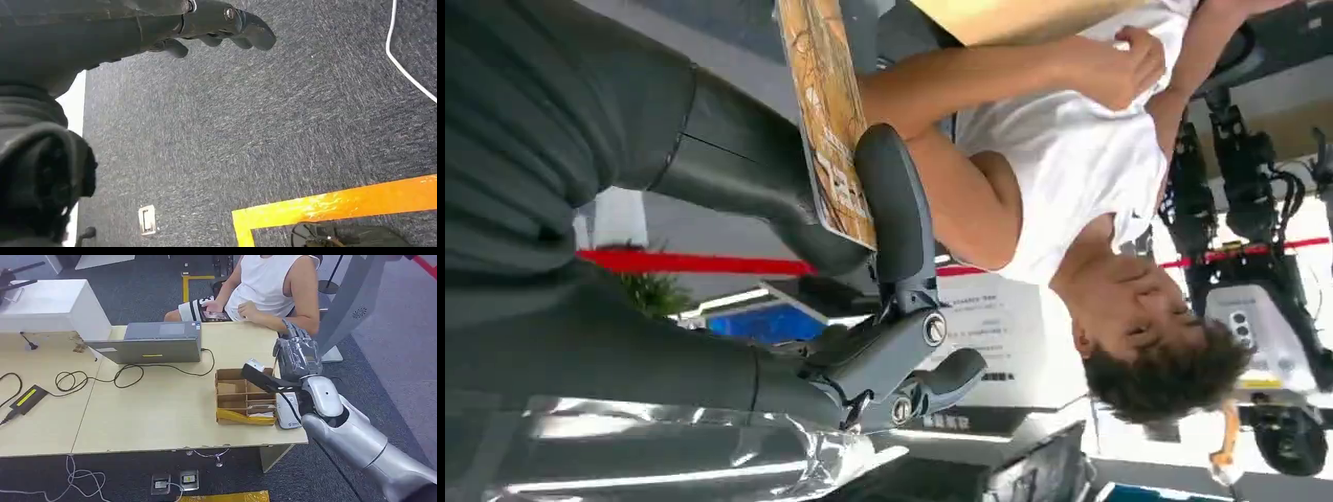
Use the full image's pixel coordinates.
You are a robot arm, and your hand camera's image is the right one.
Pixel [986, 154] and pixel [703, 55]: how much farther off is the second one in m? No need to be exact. 1.0 m
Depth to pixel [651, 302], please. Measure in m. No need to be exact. 2.4 m
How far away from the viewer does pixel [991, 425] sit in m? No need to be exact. 4.8 m
